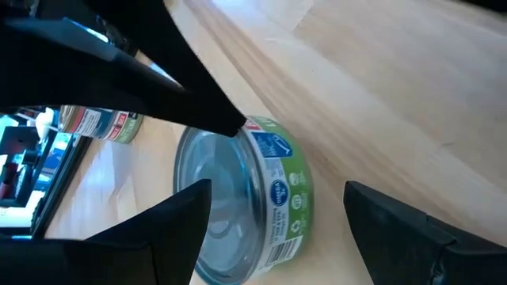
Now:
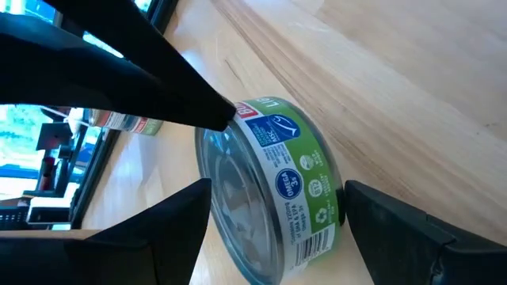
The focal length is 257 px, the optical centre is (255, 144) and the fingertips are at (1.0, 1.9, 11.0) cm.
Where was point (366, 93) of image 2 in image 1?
[337, 107]
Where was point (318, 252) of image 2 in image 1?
[283, 259]
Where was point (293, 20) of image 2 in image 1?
[271, 35]
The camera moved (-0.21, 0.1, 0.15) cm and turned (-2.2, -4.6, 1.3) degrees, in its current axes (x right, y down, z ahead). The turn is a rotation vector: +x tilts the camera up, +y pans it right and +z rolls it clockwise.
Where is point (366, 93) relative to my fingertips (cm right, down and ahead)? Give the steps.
Match in image 1: (337, 107)
Lens distortion: small
With the camera's turn undone = (337, 107) rotated by (2.2, 4.6, -1.3) degrees = (360, 93)
Disparity in x = 360 - 366 = -6 px, too small to triangulate
Estimated depth ~ 13.0 cm
Right of the camera = (x - centre x) * depth / focal length = (366 - 255) * 13.0 / 257 = 5.6 cm
Down from the camera = (y - centre y) * depth / focal length = (93 - 144) * 13.0 / 257 = -2.6 cm
From the fingertips = (right, down, depth) - fingertips = (5.6, -2.6, 13.0) - (1.0, 1.9, 11.0) = (4.6, -4.5, 2.0) cm
Between the fingers? no
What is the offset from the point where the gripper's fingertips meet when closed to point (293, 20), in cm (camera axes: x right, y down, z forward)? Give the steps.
Match in image 1: (271, 35)
Lens distortion: small
With the camera's turn undone = (271, 35) rotated by (2.2, 4.6, -1.3) degrees = (290, 22)
Disparity in x = 290 - 293 = -3 px, too small to triangulate
Estimated depth ~ 18.3 cm
Right of the camera = (x - centre x) * depth / focal length = (293 - 255) * 18.3 / 257 = 2.7 cm
Down from the camera = (y - centre y) * depth / focal length = (20 - 144) * 18.3 / 257 = -8.8 cm
From the fingertips = (right, down, depth) - fingertips = (2.7, -8.8, 18.3) - (1.0, 1.9, 11.0) = (1.7, -10.7, 7.3) cm
Between the fingers? no
